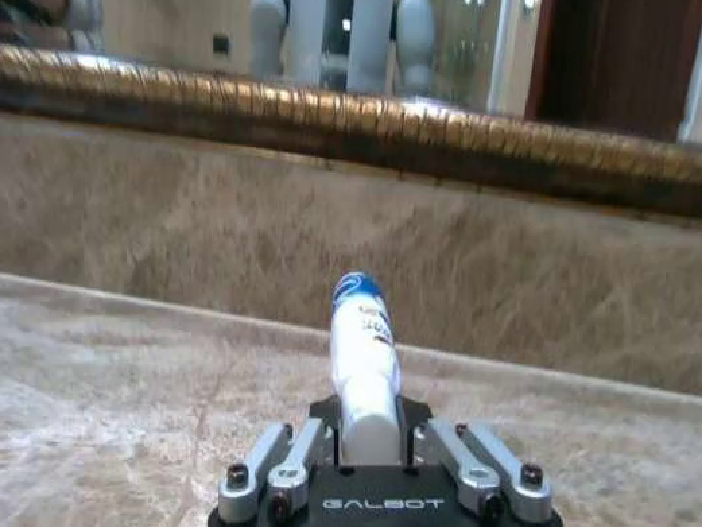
the white tube near <363, 340> range from camera - 238 mm
Distance (the point at <574, 496>, the white tube near <363, 340>) - 160 mm
farther item, the point at <303, 282> vs the point at <117, 386> - the point at <303, 282>
the point at <574, 496> depth estimate - 275 mm
real distance the point at <117, 386> to the point at <422, 318> - 272 mm
farther item, the point at <422, 318> vs the point at <395, 47> - the point at <395, 47>
